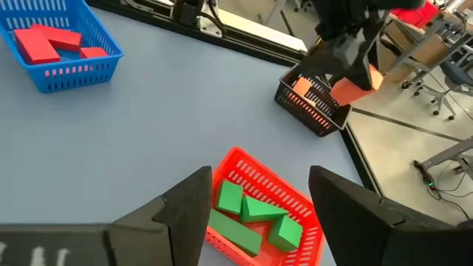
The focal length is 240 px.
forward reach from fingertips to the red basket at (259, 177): 18 cm.
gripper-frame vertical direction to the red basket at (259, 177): Down.
